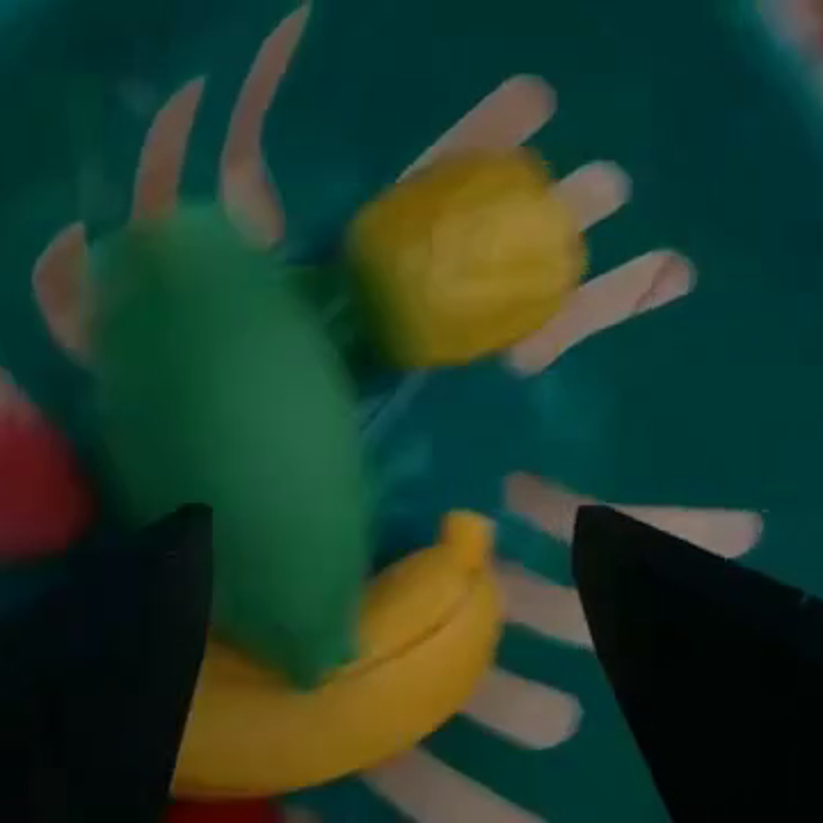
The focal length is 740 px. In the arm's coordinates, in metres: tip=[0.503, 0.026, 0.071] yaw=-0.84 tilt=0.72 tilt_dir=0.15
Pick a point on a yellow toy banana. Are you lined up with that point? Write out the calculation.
Yellow toy banana: pixel (380, 661)
Spot straight below the gripper: (338, 554)
Offset right in the image ≈ 0.011 m
Offset up in the image ≈ -0.018 m
Image right, in the arm's axes = (cos(yaw), sin(yaw)) = (cos(-0.84), sin(-0.84)) = (0.667, -0.745)
Image up, in the arm's axes = (-sin(yaw), cos(yaw)) = (0.745, 0.667)
Move = offset right × image right + offset up × image up = 0.011 × (0.667, -0.745) + (-0.018) × (0.745, 0.667) = (-0.006, -0.020) m
Target = tip + move = (0.503, 0.026) + (-0.006, -0.020) = (0.497, 0.006) m
Distance to move = √((-0.006)² + (-0.020)²) = 0.021 m
Lined up (within 0.02 m)? 0.021 ≥ 0.02, so no
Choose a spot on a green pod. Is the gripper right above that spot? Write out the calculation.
Green pod: pixel (227, 435)
Spot straight below the gripper: (338, 554)
Offset right in the image ≈ -0.020 m
Offset up in the image ≈ 0.020 m
Image right, in the arm's axes = (cos(yaw), sin(yaw)) = (cos(-0.84), sin(-0.84)) = (0.667, -0.745)
Image up, in the arm's axes = (-sin(yaw), cos(yaw)) = (0.745, 0.667)
Move = offset right × image right + offset up × image up = -0.020 × (0.667, -0.745) + 0.020 × (0.745, 0.667) = (0.002, 0.028) m
Target = tip + move = (0.503, 0.026) + (0.002, 0.028) = (0.505, 0.054) m
Distance to move = √(0.002² + 0.028²) = 0.028 m
Lined up (within 0.02 m)? 0.028 ≥ 0.02, so no
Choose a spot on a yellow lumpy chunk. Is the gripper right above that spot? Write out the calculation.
Yellow lumpy chunk: pixel (465, 254)
Spot straight below the gripper: (338, 554)
Offset right in the image ≈ 0.029 m
Offset up in the image ≈ 0.061 m
Image right, in the arm's axes = (cos(yaw), sin(yaw)) = (cos(-0.84), sin(-0.84)) = (0.667, -0.745)
Image up, in the arm's axes = (-sin(yaw), cos(yaw)) = (0.745, 0.667)
Move = offset right × image right + offset up × image up = 0.029 × (0.667, -0.745) + 0.061 × (0.745, 0.667) = (0.065, 0.019) m
Target = tip + move = (0.503, 0.026) + (0.065, 0.019) = (0.568, 0.045) m
Distance to move = √(0.065² + 0.019²) = 0.068 m
Lined up (within 0.02 m)? 0.068 ≥ 0.02, so no
